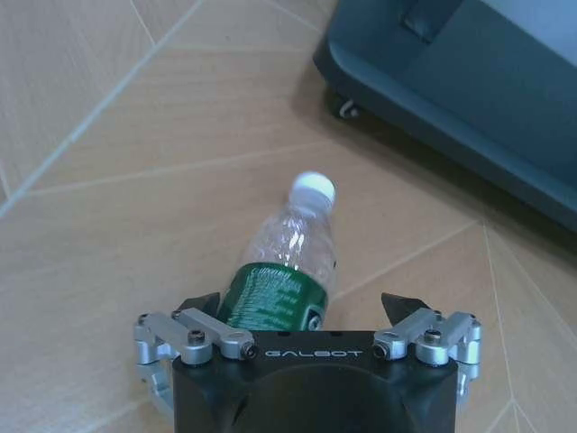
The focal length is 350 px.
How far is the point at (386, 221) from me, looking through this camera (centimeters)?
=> The distance from the camera to the point at (386, 221) is 33.8 centimeters.
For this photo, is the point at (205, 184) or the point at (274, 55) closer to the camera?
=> Looking at the point at (205, 184) and the point at (274, 55), what sits nearer the lens is the point at (205, 184).
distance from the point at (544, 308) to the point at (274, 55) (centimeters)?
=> The point at (544, 308) and the point at (274, 55) are 40.3 centimeters apart.
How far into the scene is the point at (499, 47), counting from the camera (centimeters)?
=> Along the camera's viewing axis, the point at (499, 47) is 49.5 centimeters out.
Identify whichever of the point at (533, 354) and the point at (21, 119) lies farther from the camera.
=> For the point at (533, 354) versus the point at (21, 119), the deeper object is the point at (533, 354).
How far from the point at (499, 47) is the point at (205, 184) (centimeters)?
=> Going straight from the point at (205, 184) to the point at (499, 47) covers 48.0 centimeters.
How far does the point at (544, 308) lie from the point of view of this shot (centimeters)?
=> From where the picture was taken, the point at (544, 308) is about 37.2 centimeters away.
